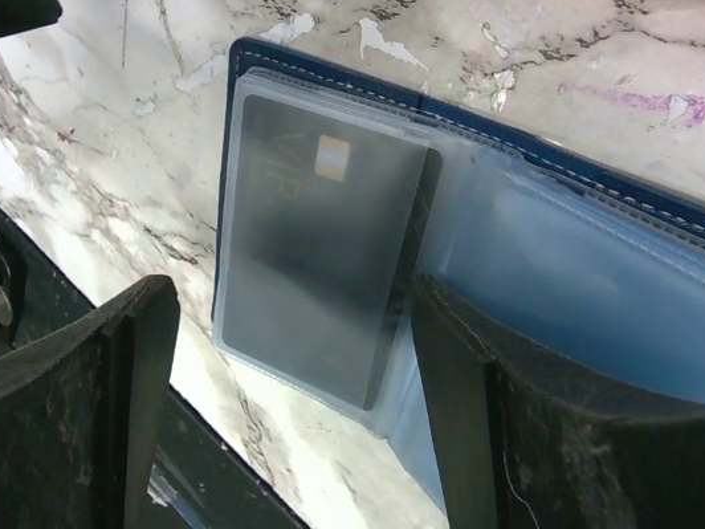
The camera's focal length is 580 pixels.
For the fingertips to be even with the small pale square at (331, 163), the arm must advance 22 mm.
